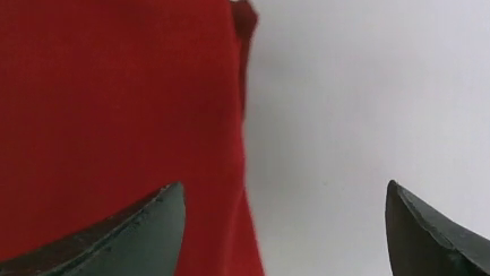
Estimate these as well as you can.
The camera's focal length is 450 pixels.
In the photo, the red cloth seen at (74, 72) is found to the left of the gripper.
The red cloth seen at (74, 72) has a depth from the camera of 193 mm.
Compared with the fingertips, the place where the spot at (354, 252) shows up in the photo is lower.
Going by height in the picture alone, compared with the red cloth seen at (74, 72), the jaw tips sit lower.
